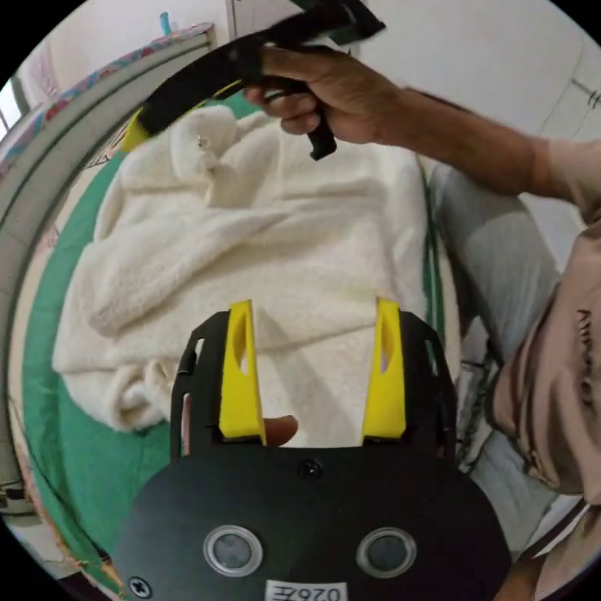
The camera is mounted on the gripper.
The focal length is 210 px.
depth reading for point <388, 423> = 6.1 centimeters
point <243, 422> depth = 6.5 centimeters
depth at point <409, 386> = 7.2 centimeters
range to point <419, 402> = 6.6 centimeters
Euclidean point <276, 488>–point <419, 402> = 5.6 centimeters
